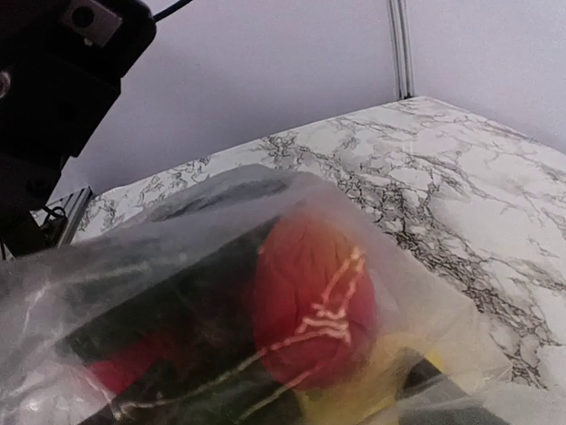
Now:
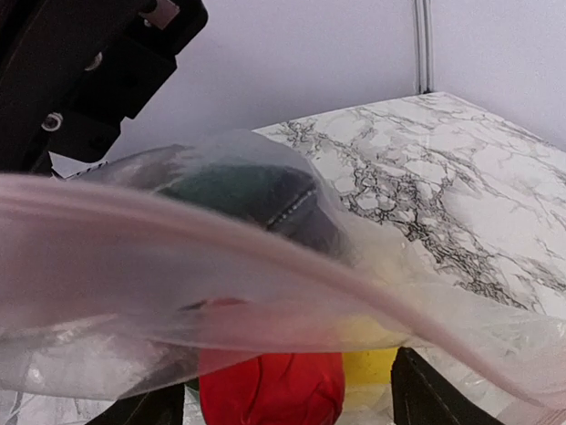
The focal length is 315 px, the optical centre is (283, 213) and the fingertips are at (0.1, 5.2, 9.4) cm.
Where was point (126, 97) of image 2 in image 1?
[63, 132]
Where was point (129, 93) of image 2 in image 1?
[66, 128]
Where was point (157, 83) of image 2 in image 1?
[99, 114]
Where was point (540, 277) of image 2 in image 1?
[535, 278]
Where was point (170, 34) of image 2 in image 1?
[113, 52]
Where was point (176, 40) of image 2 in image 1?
[121, 59]
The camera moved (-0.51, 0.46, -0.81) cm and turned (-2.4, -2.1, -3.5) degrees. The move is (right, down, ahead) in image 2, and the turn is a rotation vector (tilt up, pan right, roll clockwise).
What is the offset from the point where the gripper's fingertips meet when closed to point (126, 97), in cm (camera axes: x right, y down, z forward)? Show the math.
Match in image 1: (63, 132)
Lens distortion: too large to triangulate
Estimated depth ≈ 9.1 cm
Right of the camera ≈ -5.2 cm
Down from the camera ≈ -3.9 cm
Offset = (right, down, depth) - fingertips = (-5.2, -3.9, 9.1) - (0.1, 5.2, 9.4) = (-5.3, -9.1, -0.3) cm
Between the fingers? no
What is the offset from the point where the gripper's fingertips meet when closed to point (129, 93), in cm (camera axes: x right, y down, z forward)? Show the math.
Match in image 1: (66, 128)
Lens distortion: too large to triangulate
Estimated depth ≈ 9.1 cm
Right of the camera ≈ -5.1 cm
Down from the camera ≈ -4.0 cm
Offset = (right, down, depth) - fingertips = (-5.1, -4.0, 9.1) - (0.1, 5.2, 9.4) = (-5.2, -9.2, -0.3) cm
Between the fingers? no
